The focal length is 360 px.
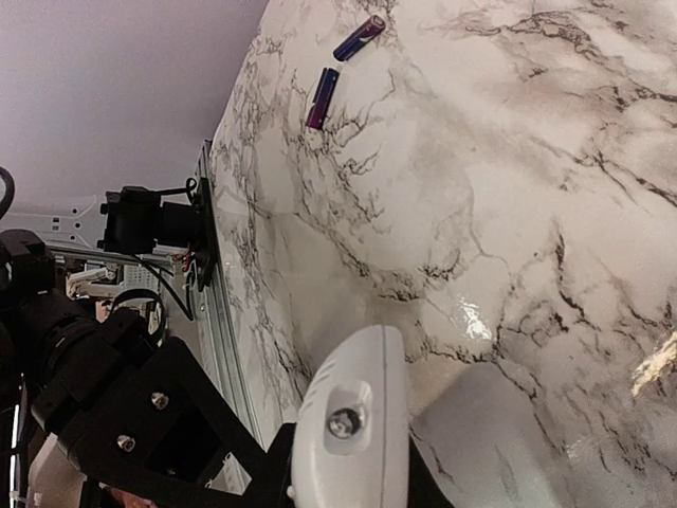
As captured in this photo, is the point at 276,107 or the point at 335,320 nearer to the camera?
the point at 335,320

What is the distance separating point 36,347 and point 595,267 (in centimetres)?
24.0

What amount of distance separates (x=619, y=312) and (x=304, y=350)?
0.581 ft

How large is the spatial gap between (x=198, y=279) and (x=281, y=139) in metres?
0.256

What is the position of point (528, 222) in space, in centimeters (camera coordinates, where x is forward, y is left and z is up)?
(10.6, -6.4, 0.9)

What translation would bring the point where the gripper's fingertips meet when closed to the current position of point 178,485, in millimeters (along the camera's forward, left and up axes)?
(2, 52, -26)

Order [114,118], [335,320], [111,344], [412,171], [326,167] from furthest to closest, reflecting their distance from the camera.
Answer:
[114,118]
[326,167]
[335,320]
[412,171]
[111,344]

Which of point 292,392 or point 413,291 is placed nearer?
point 413,291

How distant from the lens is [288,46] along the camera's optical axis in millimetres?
326

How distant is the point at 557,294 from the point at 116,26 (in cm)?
64.9

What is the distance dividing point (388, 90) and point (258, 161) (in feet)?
0.624

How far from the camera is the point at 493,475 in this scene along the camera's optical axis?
0.099 m

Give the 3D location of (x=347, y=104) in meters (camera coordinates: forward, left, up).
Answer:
(0.212, -0.011, 0.090)

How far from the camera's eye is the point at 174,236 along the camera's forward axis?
0.468m

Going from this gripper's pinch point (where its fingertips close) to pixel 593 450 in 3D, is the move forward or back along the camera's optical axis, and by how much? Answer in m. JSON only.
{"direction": "back", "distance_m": 0.021}

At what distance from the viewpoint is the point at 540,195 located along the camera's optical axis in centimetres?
10.3

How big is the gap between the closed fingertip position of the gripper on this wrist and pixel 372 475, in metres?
0.052

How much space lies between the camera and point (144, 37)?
0.466 metres

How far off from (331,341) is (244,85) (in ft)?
1.287

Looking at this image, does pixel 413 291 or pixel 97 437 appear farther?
pixel 413 291

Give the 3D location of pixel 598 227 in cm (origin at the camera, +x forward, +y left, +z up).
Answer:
(8.5, -7.6, 0.7)

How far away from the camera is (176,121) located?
59.0 centimetres

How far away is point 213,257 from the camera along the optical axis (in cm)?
43.1

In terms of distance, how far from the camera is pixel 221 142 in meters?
0.507

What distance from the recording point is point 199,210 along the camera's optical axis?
490mm

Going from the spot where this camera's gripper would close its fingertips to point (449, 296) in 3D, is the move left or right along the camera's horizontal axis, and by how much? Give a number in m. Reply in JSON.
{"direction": "right", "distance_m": 0.042}

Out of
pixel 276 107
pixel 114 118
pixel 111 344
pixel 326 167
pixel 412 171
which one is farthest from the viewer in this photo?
pixel 114 118
